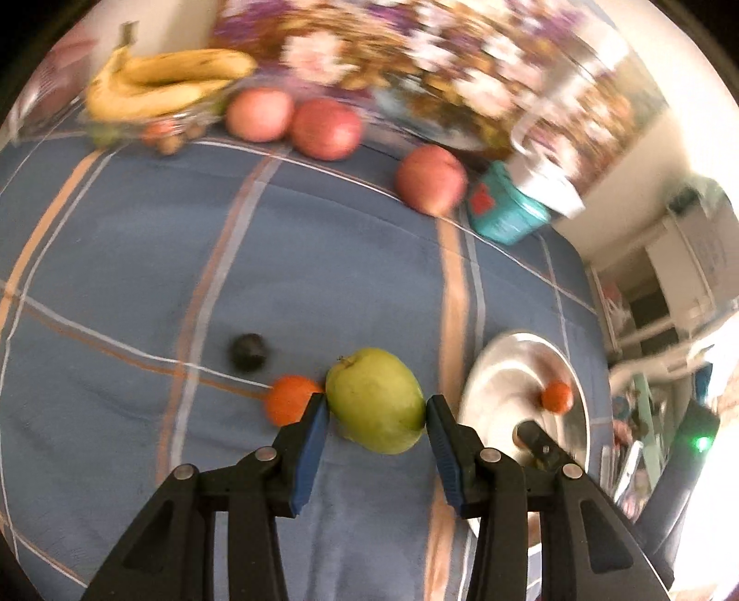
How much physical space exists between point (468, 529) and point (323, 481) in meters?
0.139

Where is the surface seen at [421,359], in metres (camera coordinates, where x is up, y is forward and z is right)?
(-0.029, 0.227, 0.039)

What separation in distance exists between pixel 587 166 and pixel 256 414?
0.506 meters

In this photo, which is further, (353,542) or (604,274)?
(604,274)

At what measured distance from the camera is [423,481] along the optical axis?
191mm

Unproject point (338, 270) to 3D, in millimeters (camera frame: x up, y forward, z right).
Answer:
(43, 223, -28)

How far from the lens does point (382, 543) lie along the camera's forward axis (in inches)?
6.34

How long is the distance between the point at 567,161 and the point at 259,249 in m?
0.415

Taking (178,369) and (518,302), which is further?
(518,302)

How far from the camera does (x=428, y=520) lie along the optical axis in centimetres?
18.1

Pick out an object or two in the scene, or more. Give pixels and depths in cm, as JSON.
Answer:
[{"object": "green mango", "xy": [374, 400], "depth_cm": 10.3}, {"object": "bench", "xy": [138, 259], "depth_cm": 15.5}]

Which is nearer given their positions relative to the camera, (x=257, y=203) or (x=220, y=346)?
(x=220, y=346)

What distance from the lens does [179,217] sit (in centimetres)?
17.9

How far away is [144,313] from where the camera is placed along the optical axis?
0.488 ft

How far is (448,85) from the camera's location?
23.2 cm

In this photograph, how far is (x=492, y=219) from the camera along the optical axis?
0.309m

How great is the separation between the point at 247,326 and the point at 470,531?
0.814 ft

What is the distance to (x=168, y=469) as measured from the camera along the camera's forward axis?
124 millimetres
